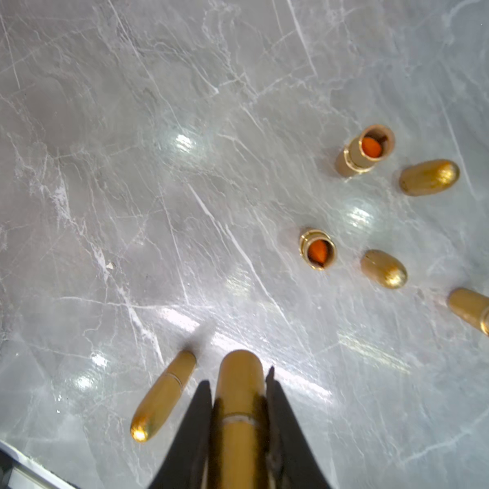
What's the minimum gripper opening that fits around the bullet-shaped gold cap at pixel (157, 404)?
0.019 metres
The bullet-shaped gold cap at pixel (157, 404) length?
0.069 metres
From the camera, how far is the bullet-shaped gold cap at pixel (157, 404)?
0.164 metres
